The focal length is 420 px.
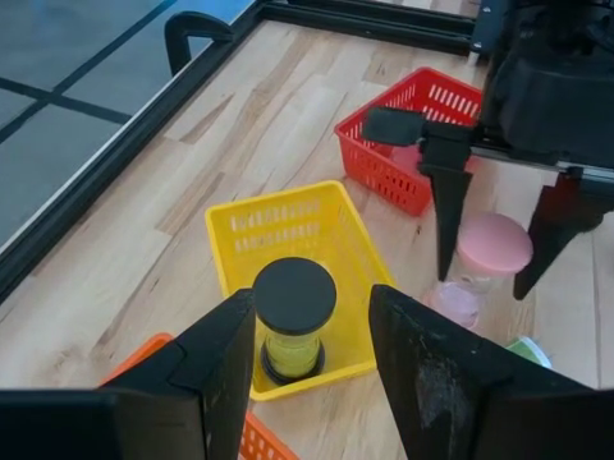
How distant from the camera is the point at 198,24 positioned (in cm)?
54.6

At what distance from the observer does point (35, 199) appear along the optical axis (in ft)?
4.986

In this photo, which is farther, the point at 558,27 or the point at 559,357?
the point at 559,357

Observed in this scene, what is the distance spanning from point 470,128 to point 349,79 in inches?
12.66

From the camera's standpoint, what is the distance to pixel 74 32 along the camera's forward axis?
2.316 meters

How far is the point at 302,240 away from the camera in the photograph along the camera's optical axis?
36.4cm

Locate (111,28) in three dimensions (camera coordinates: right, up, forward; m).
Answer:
(-1.140, 1.177, 2.339)

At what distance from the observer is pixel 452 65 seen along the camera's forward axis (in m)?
0.558

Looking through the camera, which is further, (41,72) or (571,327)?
(41,72)

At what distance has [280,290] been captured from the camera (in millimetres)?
227

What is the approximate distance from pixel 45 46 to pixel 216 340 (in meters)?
2.791

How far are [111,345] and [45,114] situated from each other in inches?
77.93

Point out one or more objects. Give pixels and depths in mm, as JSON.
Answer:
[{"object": "pink cylinder", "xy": [495, 243], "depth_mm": 256}, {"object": "yellow basket", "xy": [250, 230], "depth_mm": 342}, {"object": "black-capped cylinder", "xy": [293, 318], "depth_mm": 217}]

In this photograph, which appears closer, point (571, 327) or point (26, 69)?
point (571, 327)

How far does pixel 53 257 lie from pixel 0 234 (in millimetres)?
1377

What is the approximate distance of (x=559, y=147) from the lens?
18.6 centimetres

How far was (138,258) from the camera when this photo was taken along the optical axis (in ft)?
1.166

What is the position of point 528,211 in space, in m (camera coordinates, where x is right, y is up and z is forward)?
(0.208, 0.017, 0.404)
